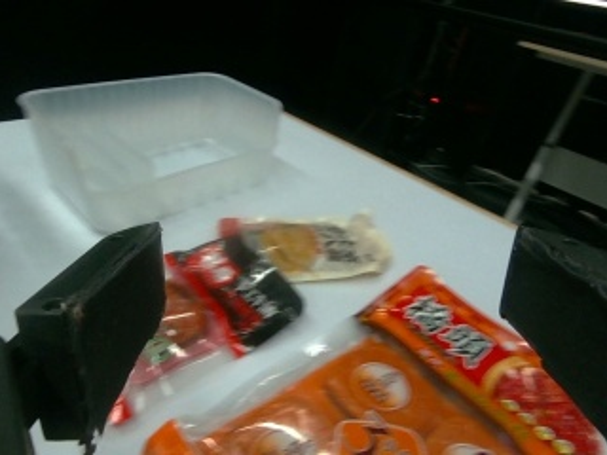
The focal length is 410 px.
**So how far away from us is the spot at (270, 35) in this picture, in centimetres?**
163.2 cm

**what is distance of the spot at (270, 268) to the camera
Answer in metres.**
0.337 m

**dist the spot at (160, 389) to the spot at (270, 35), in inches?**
64.0 in

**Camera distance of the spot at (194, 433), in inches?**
9.5 in

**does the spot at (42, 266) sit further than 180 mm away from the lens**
Yes

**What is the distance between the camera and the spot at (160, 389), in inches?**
10.2 in

